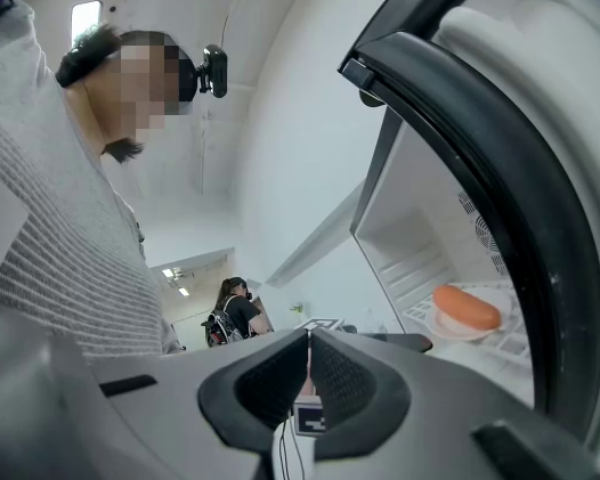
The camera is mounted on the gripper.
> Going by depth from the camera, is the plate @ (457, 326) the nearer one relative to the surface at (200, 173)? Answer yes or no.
Yes
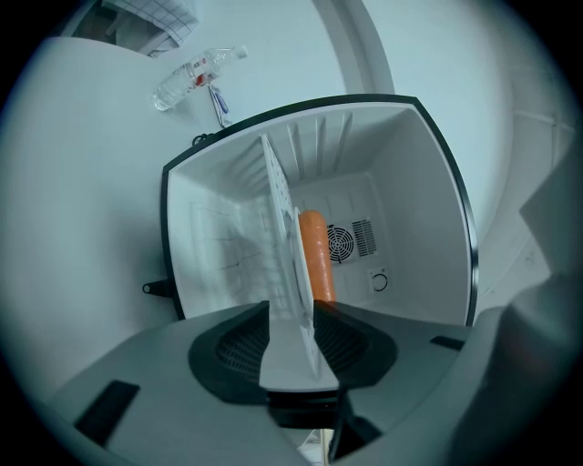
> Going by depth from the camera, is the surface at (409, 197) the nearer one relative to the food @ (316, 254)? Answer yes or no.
No
